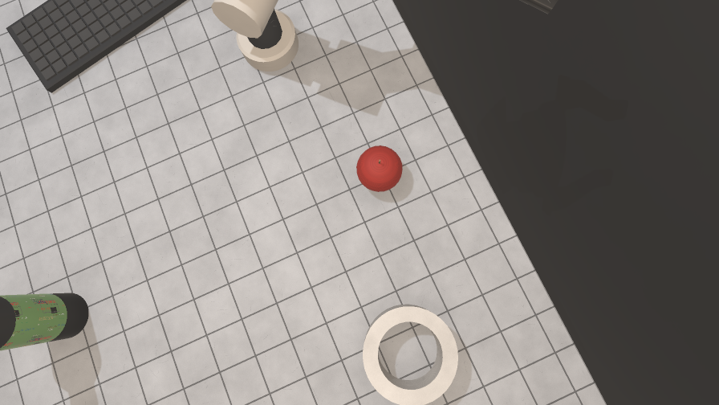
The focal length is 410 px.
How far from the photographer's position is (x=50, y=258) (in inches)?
22.69

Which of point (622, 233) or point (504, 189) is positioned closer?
point (622, 233)

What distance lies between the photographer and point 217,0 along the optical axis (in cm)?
48.3

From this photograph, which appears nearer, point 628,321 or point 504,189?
point 628,321

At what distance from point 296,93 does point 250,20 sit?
0.132 meters

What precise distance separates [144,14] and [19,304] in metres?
0.434

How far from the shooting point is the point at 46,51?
0.618 m

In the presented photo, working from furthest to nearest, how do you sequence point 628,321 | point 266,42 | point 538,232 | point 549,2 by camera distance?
point 538,232, point 628,321, point 266,42, point 549,2

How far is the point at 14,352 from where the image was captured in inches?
21.82

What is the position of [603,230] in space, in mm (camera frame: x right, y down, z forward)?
(363, 41, 615)

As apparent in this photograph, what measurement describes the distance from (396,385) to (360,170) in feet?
0.860

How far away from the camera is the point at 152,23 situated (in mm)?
636

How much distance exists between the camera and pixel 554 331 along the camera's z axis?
20.86 inches

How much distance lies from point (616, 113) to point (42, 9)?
2.700 feet

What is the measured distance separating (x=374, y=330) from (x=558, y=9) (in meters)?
0.449

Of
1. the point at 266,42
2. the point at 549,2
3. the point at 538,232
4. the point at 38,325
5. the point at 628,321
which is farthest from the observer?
the point at 538,232

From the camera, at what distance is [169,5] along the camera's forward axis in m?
0.630

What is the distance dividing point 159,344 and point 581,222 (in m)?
0.651

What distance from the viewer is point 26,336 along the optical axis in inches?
18.27

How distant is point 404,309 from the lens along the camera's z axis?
0.496 metres

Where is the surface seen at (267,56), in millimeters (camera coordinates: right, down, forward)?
(-129, -204, 581)

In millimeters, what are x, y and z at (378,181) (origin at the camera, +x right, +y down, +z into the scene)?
(24, -27, 527)

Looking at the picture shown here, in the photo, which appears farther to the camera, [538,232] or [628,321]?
[538,232]
